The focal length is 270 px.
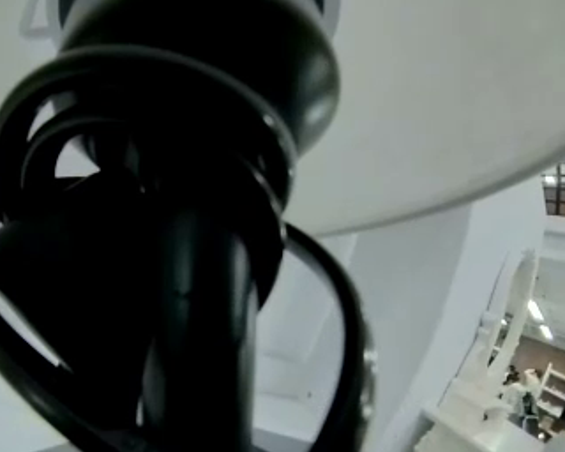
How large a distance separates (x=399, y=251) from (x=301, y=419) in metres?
0.384

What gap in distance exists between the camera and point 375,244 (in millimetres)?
601

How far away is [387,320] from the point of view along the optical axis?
49.9 cm

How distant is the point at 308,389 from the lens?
553 millimetres

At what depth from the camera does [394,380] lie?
1.417ft

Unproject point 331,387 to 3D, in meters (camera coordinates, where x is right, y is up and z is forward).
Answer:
(0.121, -0.327, 0.515)

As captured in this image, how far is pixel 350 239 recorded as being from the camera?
64.9cm

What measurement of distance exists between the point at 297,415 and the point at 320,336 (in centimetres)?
18.8

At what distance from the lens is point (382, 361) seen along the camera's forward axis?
467 millimetres

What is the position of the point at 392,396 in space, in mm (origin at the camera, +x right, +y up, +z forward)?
(211, -277, 419)

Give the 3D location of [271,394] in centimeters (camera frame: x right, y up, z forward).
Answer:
(-0.5, -36.7, 52.5)

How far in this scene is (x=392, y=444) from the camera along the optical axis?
857mm

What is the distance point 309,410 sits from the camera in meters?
0.518

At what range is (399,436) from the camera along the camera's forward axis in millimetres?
874
